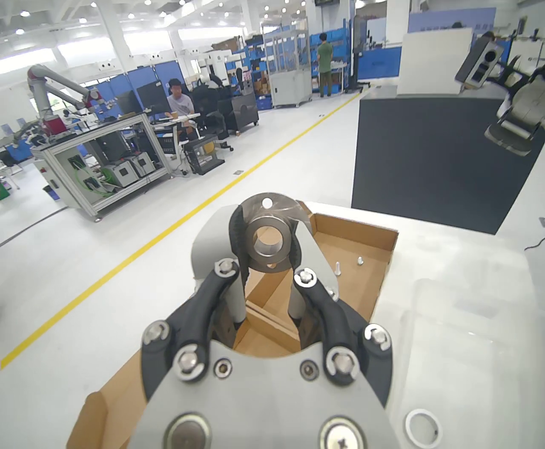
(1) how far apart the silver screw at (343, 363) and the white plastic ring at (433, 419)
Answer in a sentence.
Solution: The segment joining the silver screw at (343, 363) and the white plastic ring at (433, 419) has a length of 365 millimetres.
